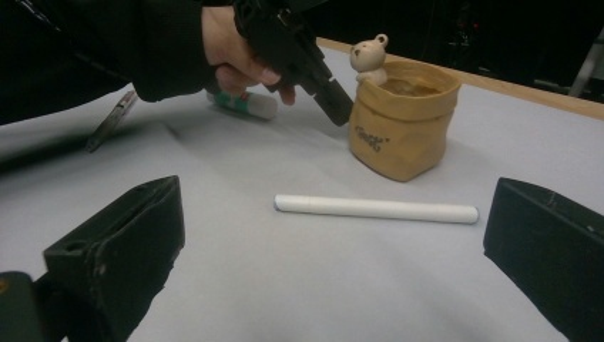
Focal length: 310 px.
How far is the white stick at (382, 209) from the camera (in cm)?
21.7
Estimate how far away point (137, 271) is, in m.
0.066
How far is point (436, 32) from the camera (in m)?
1.466
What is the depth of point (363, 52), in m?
0.225
